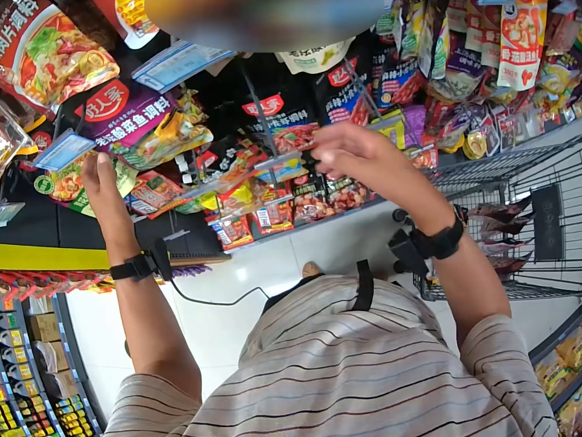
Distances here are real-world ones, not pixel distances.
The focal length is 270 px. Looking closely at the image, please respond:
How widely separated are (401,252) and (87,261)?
723 mm

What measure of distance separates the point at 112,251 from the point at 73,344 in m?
2.312

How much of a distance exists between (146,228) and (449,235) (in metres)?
0.782

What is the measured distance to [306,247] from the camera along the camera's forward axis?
135.5cm

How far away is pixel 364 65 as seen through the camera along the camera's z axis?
53.6 centimetres

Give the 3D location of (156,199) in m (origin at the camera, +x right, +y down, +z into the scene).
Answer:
(-0.361, -0.051, 0.657)

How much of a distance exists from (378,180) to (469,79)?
2.015 feet

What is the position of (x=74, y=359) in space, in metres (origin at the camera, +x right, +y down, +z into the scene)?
(-1.847, 1.300, 1.535)

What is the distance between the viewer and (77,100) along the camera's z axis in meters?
0.262

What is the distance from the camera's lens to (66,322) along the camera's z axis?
1626 mm

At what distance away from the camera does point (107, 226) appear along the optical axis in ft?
1.072

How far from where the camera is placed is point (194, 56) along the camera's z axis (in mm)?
181

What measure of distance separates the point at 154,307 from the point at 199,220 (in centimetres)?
89.0

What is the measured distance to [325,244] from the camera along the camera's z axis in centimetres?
132.2

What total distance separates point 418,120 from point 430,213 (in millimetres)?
619

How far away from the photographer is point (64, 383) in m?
1.293

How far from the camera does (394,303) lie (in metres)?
0.380

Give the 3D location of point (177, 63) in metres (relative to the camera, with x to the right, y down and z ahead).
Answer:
(-0.089, -0.130, 0.179)
